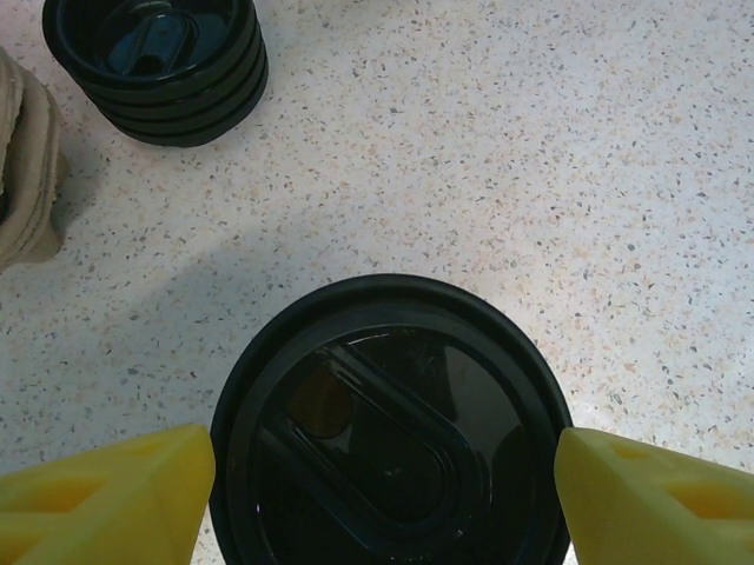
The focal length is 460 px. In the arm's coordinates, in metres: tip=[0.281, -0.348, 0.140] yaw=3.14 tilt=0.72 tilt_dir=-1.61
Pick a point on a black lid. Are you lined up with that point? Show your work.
Black lid: at (391, 418)
Going straight down, the gripper lands at: (381, 445)
Error right in the picture ≈ 0.002 m
Error up in the picture ≈ 0.006 m
Picture right, in the arm's axes = (cos(yaw), sin(yaw)) = (cos(3.14), sin(3.14)) = (-1.000, 0.002)
Picture up, in the arm's axes = (-sin(yaw), cos(yaw)) = (-0.002, -1.000)
Move = error right * picture right + error up * picture up = 0.002 * (-1.000, 0.002) + 0.006 * (-0.002, -1.000) = (-0.002, -0.006) m
Goal = tip + move = (0.281, -0.348) + (-0.002, -0.006) = (0.279, -0.354) m
Length of the move = sqrt((-0.002)^2 + (-0.006)^2) = 0.006 m
Lined up (within 0.02 m)? 0.006 < 0.02, so yes
